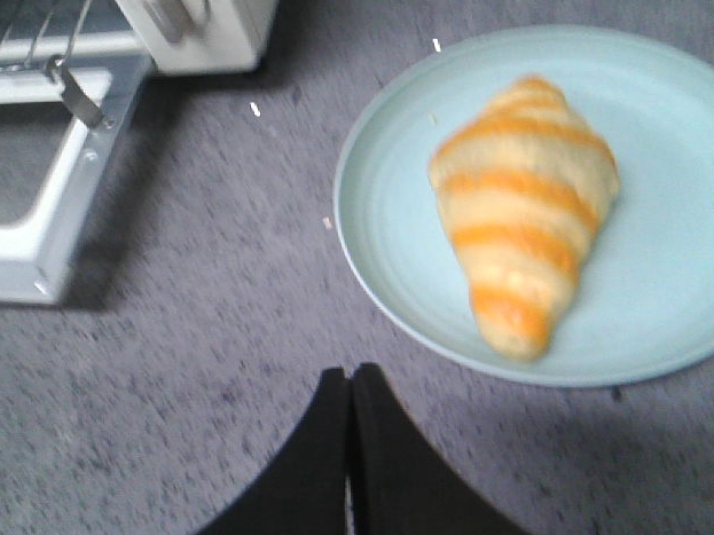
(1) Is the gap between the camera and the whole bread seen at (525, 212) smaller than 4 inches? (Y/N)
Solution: N.
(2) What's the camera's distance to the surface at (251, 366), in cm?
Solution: 26.7 centimetres.
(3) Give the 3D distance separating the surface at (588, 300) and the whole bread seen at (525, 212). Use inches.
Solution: 2.1 inches.
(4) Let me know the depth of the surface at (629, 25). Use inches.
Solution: 13.0 inches.
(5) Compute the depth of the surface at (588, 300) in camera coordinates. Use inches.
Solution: 9.9 inches.
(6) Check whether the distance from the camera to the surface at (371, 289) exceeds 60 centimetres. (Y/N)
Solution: N.
